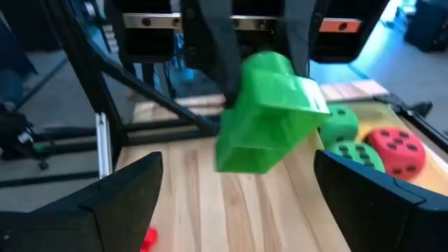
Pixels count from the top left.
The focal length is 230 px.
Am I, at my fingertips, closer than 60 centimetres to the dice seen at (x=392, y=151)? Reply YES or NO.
YES
